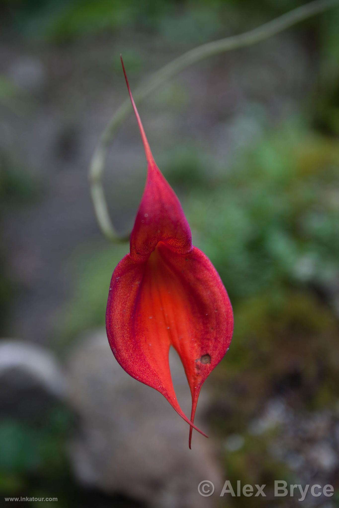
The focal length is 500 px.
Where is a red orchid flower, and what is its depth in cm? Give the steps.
Position in the image: (167, 296)
Edge pixels: (124, 67), (191, 436)
Span in the image = sqrt((191 - 124)**2 + (436 - 67)**2) = 375 px
Physical span ~ 9.8 cm
Distance = focal length * physical span / span in the image = 500 * 9.8 / 375 = 13.1 cm
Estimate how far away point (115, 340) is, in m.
0.13
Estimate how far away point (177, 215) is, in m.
0.13
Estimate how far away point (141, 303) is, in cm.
13.3
